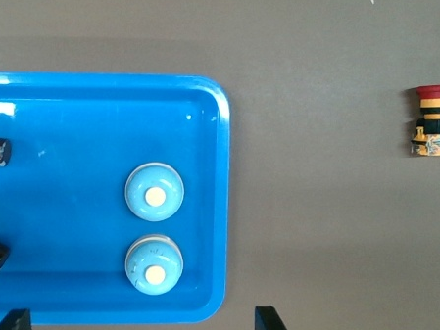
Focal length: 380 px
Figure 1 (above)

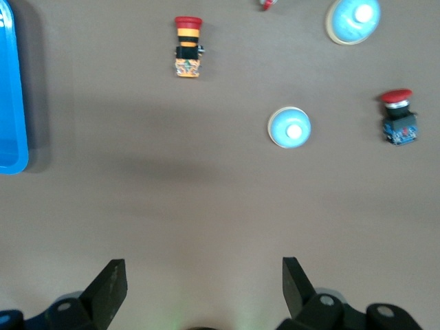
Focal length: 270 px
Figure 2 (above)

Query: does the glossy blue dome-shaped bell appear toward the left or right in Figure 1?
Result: Left
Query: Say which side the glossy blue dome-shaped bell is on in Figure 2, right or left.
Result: Right
